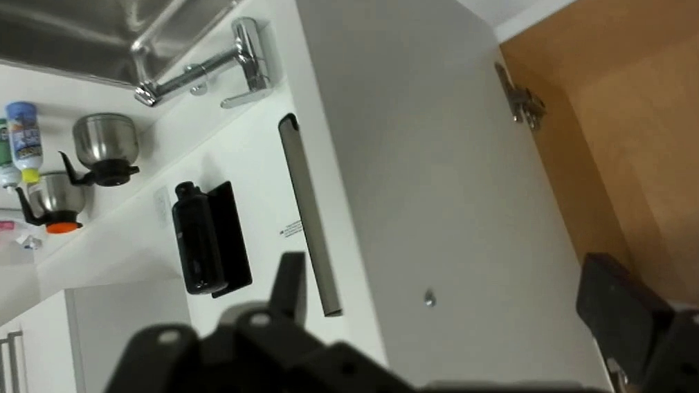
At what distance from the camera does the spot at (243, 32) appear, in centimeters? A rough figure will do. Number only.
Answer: 117
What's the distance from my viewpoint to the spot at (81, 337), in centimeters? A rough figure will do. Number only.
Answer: 112
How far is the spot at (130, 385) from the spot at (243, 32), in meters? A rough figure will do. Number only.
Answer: 1.17
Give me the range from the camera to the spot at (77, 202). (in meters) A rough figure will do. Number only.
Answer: 1.48
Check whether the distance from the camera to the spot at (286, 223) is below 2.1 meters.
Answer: Yes
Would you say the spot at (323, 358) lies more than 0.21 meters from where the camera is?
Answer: No
